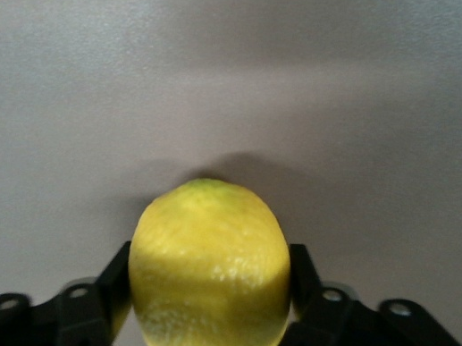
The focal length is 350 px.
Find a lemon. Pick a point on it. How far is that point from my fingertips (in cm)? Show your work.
Where the fingertips would meet: pixel (215, 268), depth: about 16.4 cm
Lemon: pixel (209, 257), depth: about 11.3 cm
Ahead = object depth - fingertip depth = 11.3 - 16.4 = -5.1 cm
Right of the fingertips: about 0.1 cm
Down from the fingertips: about -2.3 cm
Total distance = sqrt(ahead^2 + right^2 + down^2) = sqrt((-5.1)^2 + 0.1^2 + (-2.3)^2) = 5.6 cm
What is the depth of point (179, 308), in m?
0.112
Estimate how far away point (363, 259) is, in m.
0.165
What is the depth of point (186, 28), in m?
0.138
